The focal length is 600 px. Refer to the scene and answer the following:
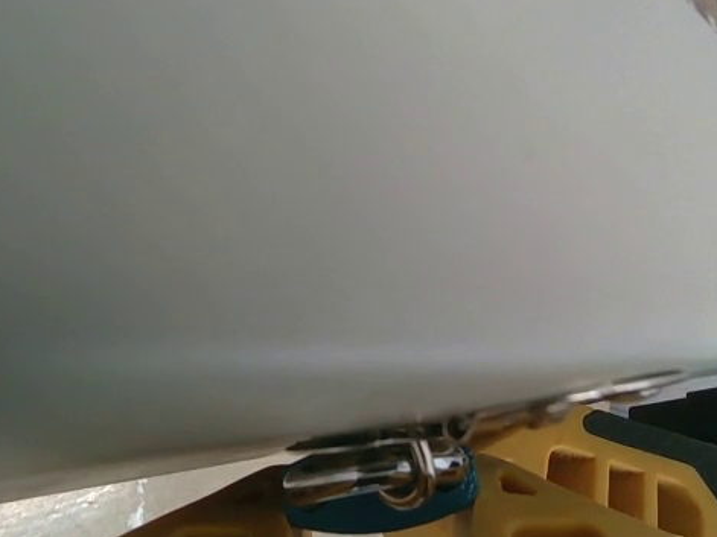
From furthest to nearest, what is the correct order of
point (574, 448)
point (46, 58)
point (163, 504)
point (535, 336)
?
point (163, 504) > point (574, 448) > point (535, 336) > point (46, 58)

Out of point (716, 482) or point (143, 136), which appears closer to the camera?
point (143, 136)

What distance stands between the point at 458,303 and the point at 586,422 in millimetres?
75

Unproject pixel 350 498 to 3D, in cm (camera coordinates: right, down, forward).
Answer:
(-0.1, 2.8, 7.1)

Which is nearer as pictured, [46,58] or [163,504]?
[46,58]

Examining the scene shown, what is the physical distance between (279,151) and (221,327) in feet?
0.052

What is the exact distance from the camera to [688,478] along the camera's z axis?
11.8cm

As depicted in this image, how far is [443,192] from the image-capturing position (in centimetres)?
6.0

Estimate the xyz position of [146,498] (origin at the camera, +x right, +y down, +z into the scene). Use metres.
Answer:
(-0.073, 0.079, 0.204)

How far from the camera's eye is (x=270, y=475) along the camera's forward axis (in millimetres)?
86

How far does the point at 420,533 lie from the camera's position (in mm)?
104

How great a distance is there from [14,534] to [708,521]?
7.12 inches

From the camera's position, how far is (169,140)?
46mm

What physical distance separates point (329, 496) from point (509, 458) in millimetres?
53

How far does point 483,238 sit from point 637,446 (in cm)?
8.1

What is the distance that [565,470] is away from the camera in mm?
115

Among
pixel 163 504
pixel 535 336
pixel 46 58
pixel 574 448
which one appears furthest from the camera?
pixel 163 504

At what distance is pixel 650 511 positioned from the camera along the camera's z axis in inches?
4.48

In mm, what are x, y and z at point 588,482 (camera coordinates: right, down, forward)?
(45, 42, 114)

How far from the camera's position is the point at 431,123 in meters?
0.061

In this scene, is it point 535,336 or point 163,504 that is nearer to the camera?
point 535,336

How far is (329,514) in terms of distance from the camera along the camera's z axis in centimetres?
7.0
